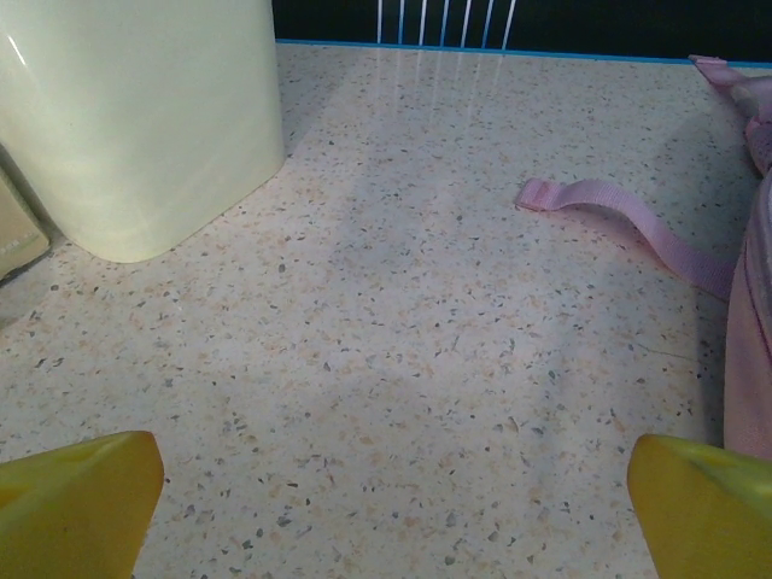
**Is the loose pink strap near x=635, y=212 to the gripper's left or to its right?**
right

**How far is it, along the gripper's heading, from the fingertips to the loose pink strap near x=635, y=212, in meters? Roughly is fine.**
0.16

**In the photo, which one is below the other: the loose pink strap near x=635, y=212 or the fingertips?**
the fingertips

